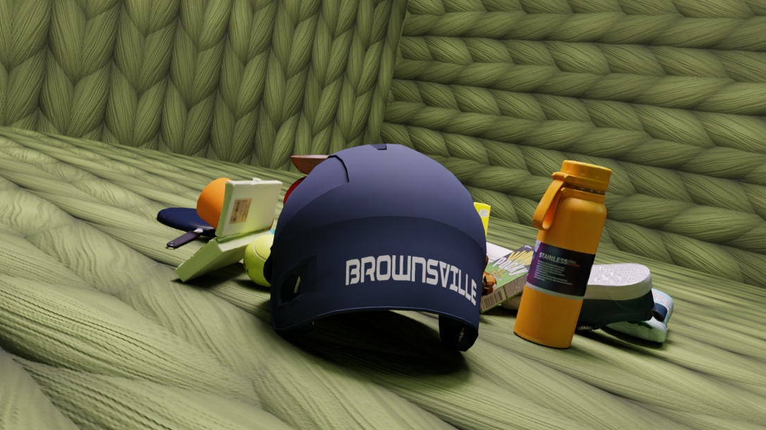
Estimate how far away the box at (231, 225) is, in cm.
81.2
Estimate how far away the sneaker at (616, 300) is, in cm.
94.2
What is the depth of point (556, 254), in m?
0.776
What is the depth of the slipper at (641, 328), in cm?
103.8
